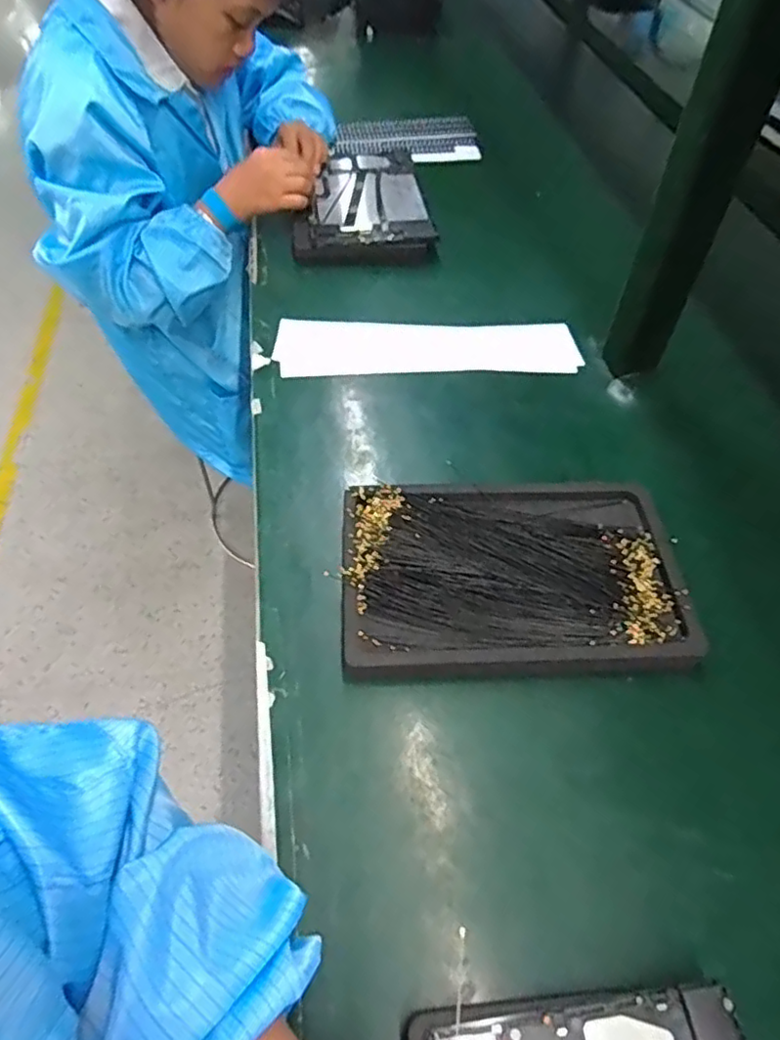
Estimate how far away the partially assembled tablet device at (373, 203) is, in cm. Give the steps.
Edges: (291, 234), (437, 234)
True size ≈ 18.4 cm
Size in pixels = 437 - 291 = 146 px
Focal length ≈ 630 px
Distance = focal length * true size / size in pixels = 630 * 18.4 / 146 = 79.4 cm
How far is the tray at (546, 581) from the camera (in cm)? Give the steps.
Edges: (340, 604), (691, 599)
True size ≈ 26.4 cm
Size in pixels = sqrt((691 - 340)^2 + (604 - 599)^2) = 351 px
Distance = focal length * true size / size in pixels = 630 * 26.4 / 351 = 47.4 cm
